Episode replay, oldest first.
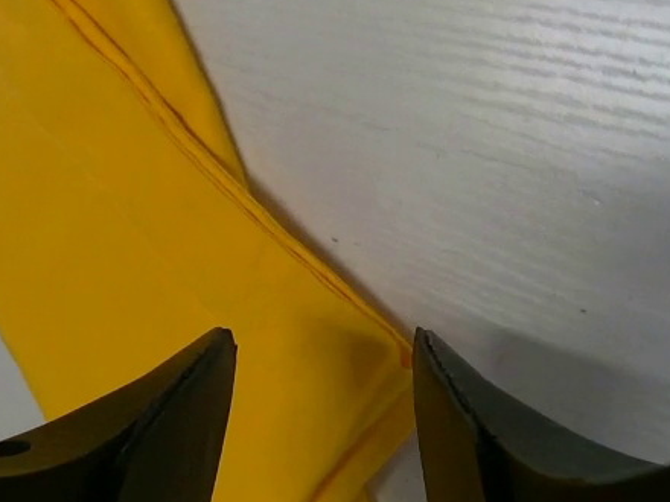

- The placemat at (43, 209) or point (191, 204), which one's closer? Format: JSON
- {"estimate": "point (191, 204)"}
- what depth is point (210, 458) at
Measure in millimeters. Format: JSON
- {"estimate_mm": 124}
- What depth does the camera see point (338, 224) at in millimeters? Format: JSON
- {"estimate_mm": 201}
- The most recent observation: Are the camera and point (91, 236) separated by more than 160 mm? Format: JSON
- {"estimate": true}
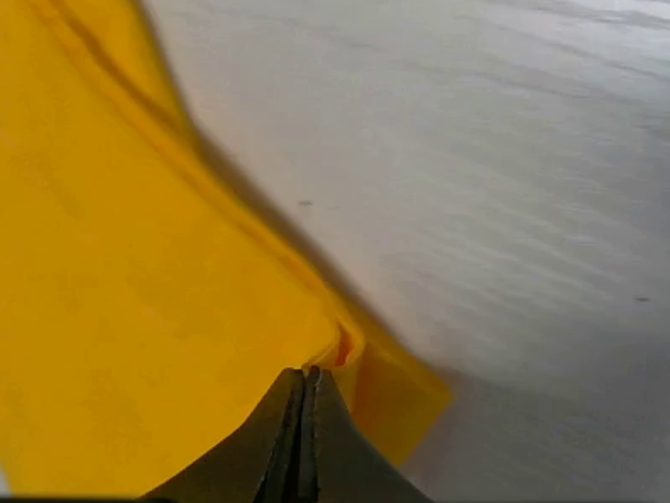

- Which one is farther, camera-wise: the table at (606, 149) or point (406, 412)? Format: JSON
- {"estimate": "point (406, 412)"}
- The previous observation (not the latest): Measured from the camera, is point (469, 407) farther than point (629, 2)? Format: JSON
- {"estimate": false}
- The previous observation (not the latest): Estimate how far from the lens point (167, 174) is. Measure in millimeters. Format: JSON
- {"estimate_mm": 220}
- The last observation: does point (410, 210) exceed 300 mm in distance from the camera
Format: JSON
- {"estimate": false}
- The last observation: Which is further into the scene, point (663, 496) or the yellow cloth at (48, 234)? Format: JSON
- {"estimate": "yellow cloth at (48, 234)"}
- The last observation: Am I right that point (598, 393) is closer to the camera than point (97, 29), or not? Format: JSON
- {"estimate": true}
